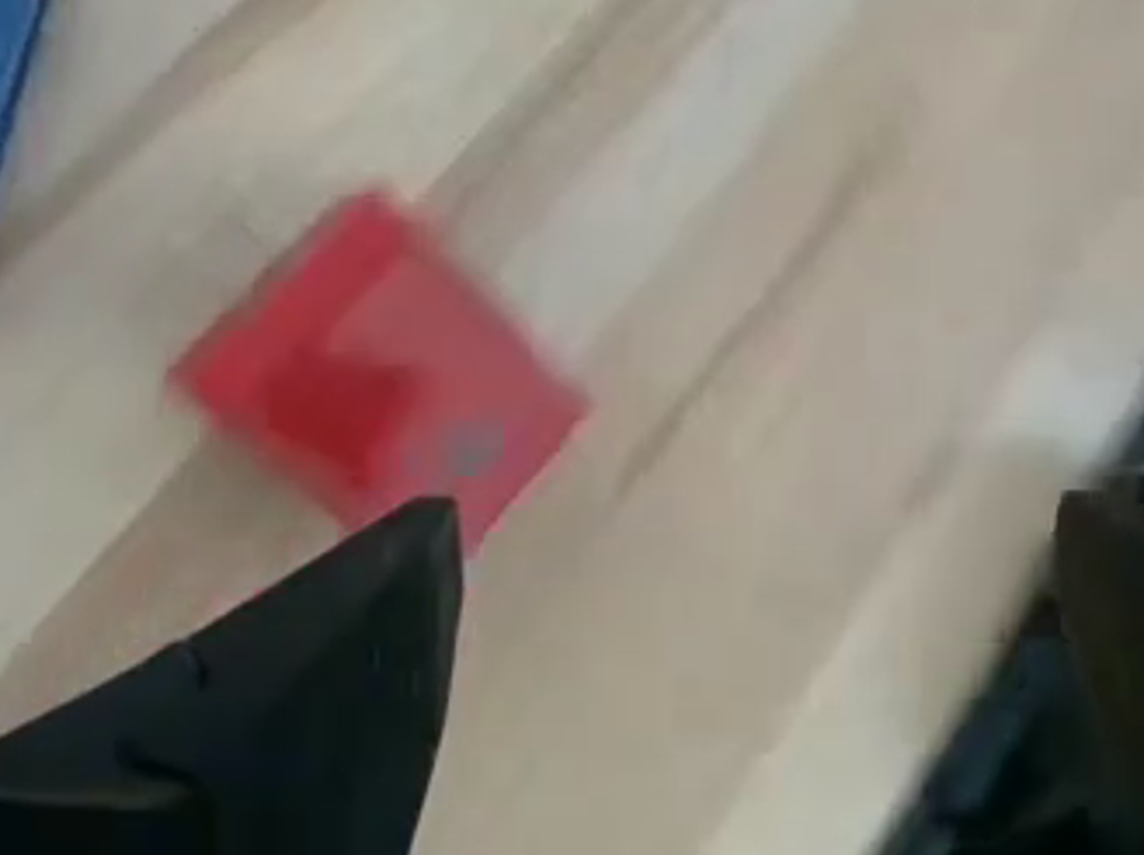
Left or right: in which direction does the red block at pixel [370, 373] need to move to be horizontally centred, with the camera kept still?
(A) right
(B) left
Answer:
A
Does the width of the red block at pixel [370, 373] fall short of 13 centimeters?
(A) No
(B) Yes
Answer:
B
